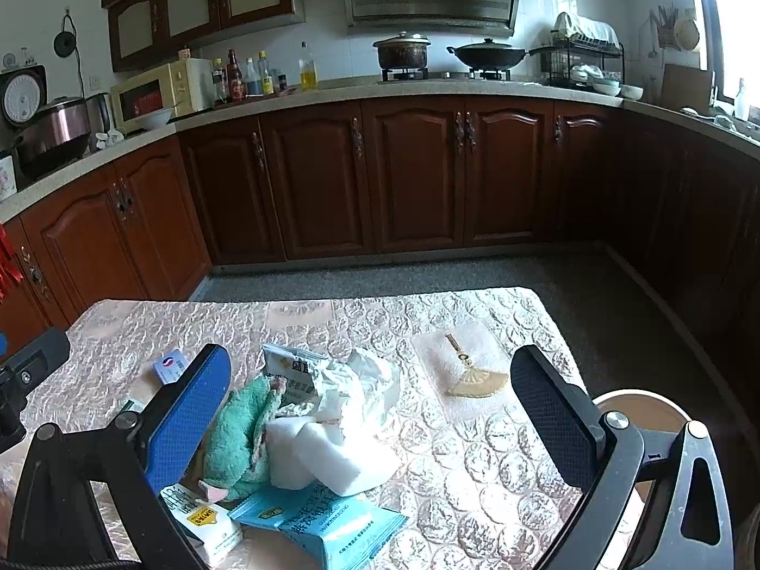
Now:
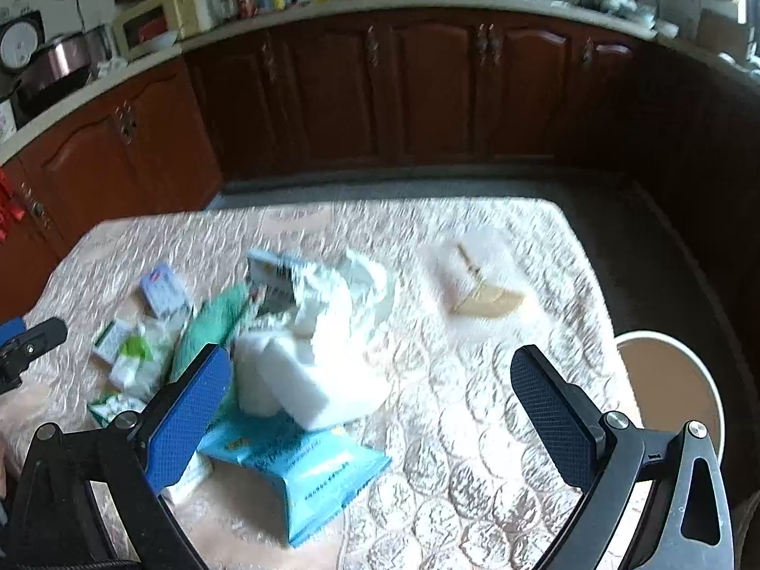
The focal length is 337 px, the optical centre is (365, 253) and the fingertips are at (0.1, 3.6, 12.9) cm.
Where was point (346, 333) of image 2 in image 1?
[360, 418]
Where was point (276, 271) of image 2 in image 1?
[292, 365]
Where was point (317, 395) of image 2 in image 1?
[349, 467]
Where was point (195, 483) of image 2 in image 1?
[230, 548]
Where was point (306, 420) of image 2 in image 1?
[340, 488]
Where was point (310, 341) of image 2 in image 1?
[339, 426]
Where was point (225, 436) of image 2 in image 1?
[258, 507]
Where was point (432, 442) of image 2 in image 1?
[440, 501]
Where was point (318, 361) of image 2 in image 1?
[346, 441]
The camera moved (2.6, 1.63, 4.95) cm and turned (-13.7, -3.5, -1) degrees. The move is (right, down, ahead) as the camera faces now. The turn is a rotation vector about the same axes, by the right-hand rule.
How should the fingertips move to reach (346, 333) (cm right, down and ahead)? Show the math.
In image 1: (360, 418)
Lens distortion: small
Without the rotation = (360, 418) rotated by (13.7, 3.5, 1) degrees = (378, 327)
Shift in x = 378 - 346 = 32 px
Pixels from centre = 378 - 365 = 13 px
Depth = (focal length * move right - pixels from centre * move ahead) / shift = (337 * 2.6 - 13 * 4.95) / 32 = (876.2 - 64.35) / 32 = 811.85 / 32 = 25.4 cm
Right of the camera: about -1.5 cm
Down from the camera: about 6.2 cm
From the fingertips = (right, down, depth) - fingertips = (-1.5, 6.2, 25.4) - (0.1, 3.6, 12.9) = (-1.6, 2.6, 12.5) cm
Between the fingers? no
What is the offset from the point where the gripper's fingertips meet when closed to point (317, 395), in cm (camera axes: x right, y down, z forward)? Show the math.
In image 1: (349, 467)
Lens distortion: significant, but it mostly cancels in the depth
Without the rotation = (349, 467) rotated by (13.7, 3.5, 1) degrees = (368, 367)
Shift in x = 368 - 317 = 51 px
Pixels from centre = 368 - 365 = 3 px
Depth = (focal length * move right - pixels from centre * move ahead) / shift = (337 * 2.6 - 3 * 4.95) / 51 = (876.2 - 14.85) / 51 = 861.35 / 51 = 16.9 cm
Right of the camera: about -2.6 cm
Down from the camera: about 7.7 cm
From the fingertips = (right, down, depth) - fingertips = (-2.6, 7.7, 16.9) - (0.1, 3.6, 12.9) = (-2.7, 4.1, 4.0) cm
Between the fingers? no
